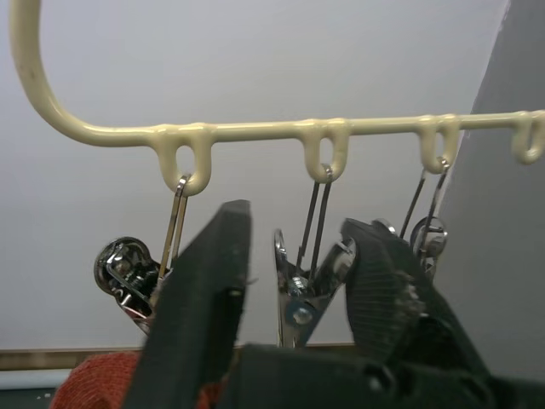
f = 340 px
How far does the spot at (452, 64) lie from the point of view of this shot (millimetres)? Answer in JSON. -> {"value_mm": 616}
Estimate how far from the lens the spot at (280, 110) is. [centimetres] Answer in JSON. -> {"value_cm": 61.1}
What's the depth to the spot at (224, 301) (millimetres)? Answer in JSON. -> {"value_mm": 68}
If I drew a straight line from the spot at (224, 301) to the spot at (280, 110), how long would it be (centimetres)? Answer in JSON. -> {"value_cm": 57.6}
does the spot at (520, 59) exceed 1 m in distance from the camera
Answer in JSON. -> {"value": false}
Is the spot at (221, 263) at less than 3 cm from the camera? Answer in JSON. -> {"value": false}
